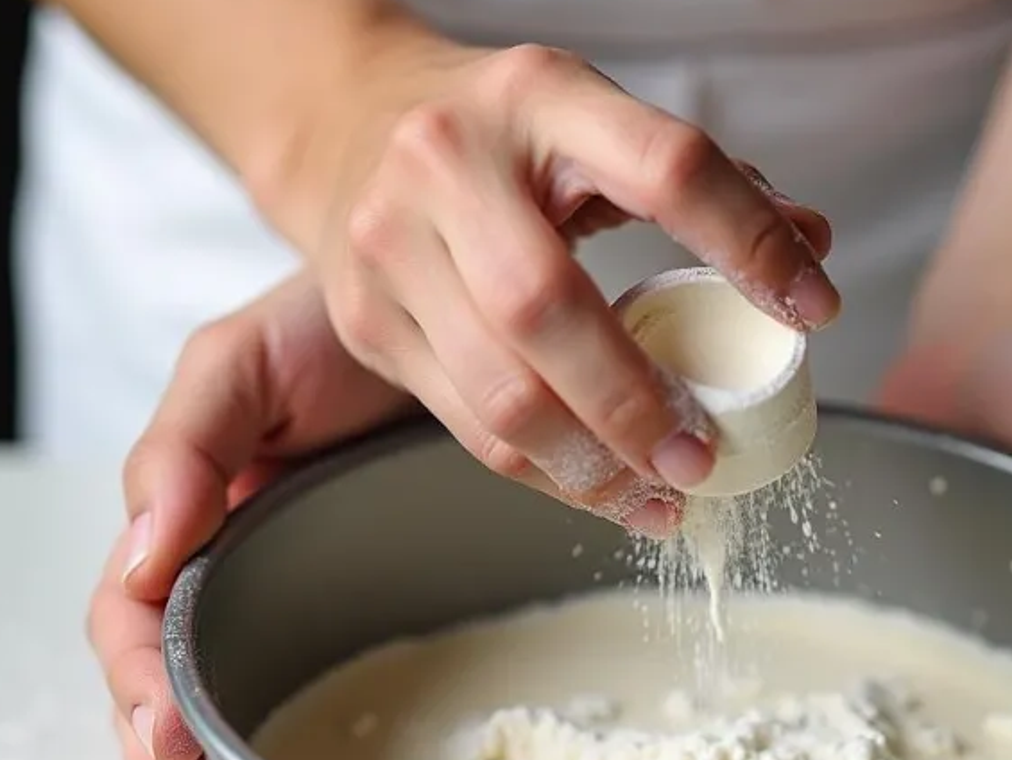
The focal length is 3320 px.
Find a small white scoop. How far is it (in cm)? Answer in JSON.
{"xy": [729, 371], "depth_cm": 71.8}
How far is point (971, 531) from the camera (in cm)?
83.6
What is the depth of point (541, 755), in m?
0.783
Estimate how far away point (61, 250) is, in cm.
104.8
